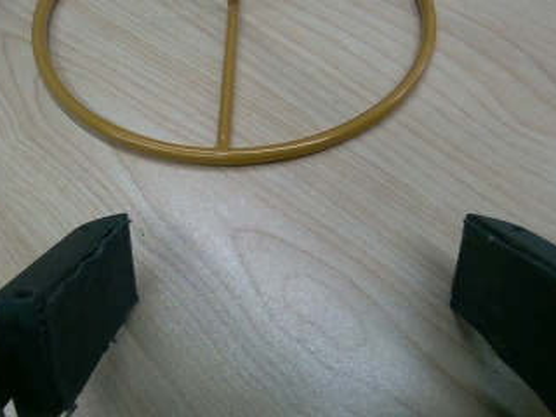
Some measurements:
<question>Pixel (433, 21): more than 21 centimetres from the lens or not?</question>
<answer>Nope</answer>
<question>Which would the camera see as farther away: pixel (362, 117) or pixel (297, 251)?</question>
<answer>pixel (362, 117)</answer>
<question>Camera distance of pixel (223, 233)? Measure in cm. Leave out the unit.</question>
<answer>10.7</answer>
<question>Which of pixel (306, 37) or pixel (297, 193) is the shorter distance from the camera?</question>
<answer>pixel (297, 193)</answer>
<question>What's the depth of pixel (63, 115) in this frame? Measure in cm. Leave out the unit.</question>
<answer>12.6</answer>
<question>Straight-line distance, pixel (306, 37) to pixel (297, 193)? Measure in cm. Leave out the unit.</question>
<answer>7.2</answer>
